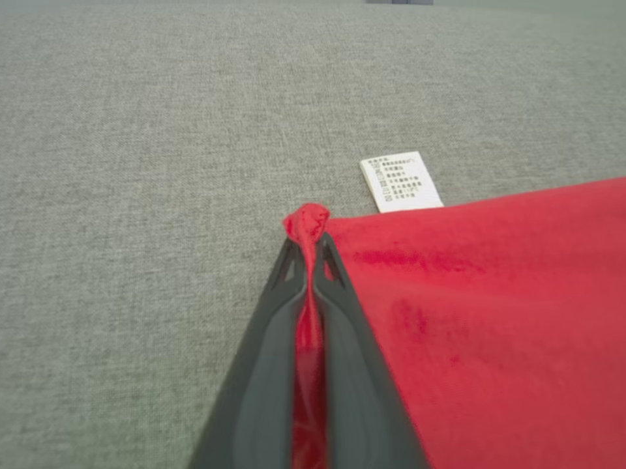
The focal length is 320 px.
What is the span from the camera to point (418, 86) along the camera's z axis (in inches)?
6.14

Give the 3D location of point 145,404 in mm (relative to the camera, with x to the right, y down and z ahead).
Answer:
(-46, 47, 85)

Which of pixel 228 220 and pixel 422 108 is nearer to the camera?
pixel 228 220

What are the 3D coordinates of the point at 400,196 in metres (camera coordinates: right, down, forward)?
(0.034, -0.015, 0.123)

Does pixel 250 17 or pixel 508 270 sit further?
pixel 250 17

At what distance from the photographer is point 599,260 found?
0.116 meters

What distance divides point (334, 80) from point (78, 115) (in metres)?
0.117

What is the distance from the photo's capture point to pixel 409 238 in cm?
11.2

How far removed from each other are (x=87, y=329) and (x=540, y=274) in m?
0.150

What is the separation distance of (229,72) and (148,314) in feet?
0.383

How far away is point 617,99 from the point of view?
169 millimetres

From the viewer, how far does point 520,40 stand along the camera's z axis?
191 millimetres

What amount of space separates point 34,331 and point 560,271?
174 millimetres

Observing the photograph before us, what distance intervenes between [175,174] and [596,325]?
0.156m

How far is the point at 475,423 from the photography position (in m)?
0.088

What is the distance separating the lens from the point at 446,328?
0.326 ft

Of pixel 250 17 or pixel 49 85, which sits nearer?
pixel 49 85

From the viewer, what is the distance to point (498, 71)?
17.0 centimetres

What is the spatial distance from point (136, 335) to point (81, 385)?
0.019m

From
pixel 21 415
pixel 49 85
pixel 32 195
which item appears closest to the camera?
pixel 21 415

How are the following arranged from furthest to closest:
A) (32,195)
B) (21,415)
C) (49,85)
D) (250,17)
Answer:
1. (250,17)
2. (49,85)
3. (32,195)
4. (21,415)

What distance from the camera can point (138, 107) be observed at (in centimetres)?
13.3

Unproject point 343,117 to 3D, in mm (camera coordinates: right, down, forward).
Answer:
(14, -53, 140)
